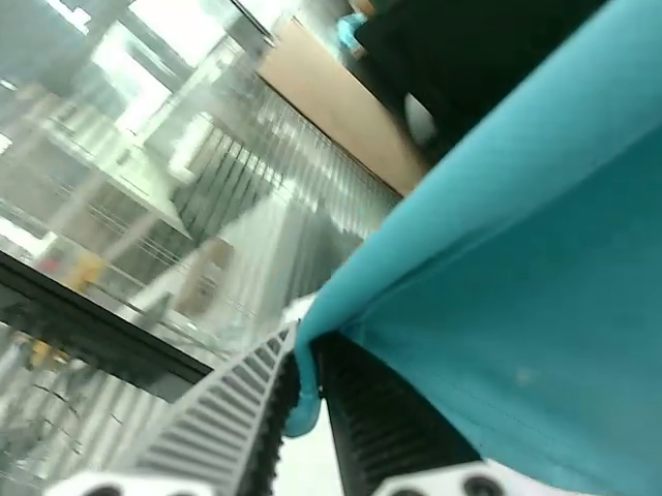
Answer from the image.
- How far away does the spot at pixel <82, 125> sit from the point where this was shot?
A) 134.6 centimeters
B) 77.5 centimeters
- B
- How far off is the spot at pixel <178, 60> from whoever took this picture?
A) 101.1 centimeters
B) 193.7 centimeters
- A
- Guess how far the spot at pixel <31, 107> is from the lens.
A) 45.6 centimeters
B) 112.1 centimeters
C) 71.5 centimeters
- C
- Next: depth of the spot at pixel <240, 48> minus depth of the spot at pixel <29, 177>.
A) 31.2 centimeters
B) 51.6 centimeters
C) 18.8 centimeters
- B
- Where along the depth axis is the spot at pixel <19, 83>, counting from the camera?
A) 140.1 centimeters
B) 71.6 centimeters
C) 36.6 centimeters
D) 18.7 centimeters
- B
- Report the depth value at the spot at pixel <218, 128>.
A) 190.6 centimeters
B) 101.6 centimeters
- B
